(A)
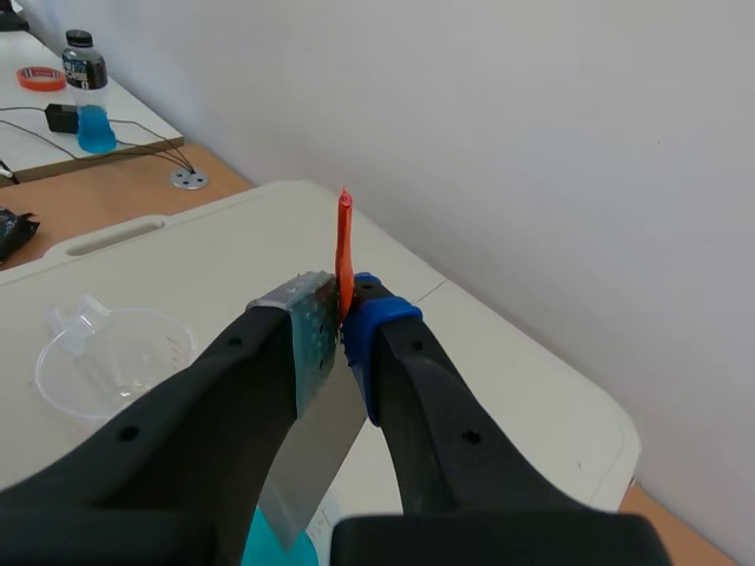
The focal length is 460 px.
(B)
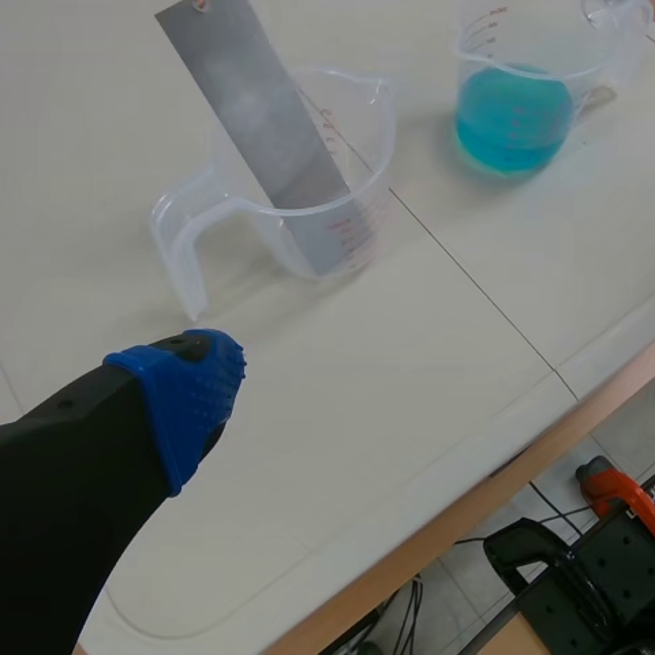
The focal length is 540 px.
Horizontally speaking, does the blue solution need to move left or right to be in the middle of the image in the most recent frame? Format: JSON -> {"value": "left"}
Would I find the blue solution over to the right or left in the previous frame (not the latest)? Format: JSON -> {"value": "left"}
